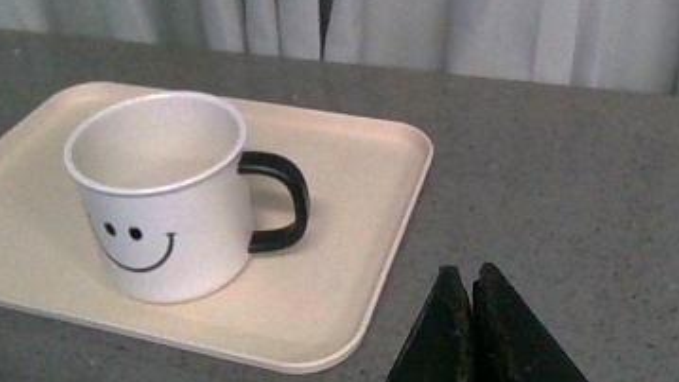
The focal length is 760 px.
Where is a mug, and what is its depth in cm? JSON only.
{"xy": [165, 195], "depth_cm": 37.4}
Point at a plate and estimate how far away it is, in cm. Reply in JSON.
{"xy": [354, 225], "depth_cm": 48.4}
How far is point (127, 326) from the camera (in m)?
0.402
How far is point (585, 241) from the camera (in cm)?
47.1
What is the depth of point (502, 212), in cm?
49.7
